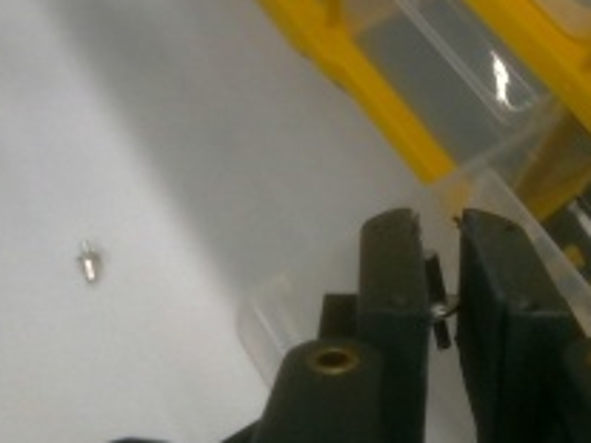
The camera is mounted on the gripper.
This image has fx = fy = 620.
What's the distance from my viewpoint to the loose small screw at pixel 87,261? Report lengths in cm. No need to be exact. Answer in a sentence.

Seen from the camera, the loose small screw at pixel 87,261 lies at a depth of 27 centimetres.

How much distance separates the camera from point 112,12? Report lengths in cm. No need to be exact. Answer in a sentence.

The depth of point 112,12 is 33 centimetres.

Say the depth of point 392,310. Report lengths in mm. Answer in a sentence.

The camera is separated from point 392,310 by 77 millimetres.

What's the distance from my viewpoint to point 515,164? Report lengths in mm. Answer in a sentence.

Point 515,164 appears at a camera distance of 178 millimetres.

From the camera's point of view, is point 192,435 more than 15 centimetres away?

Yep

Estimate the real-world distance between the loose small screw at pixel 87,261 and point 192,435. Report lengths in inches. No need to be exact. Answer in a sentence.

A string stretched from the loose small screw at pixel 87,261 to point 192,435 would measure 3 inches.

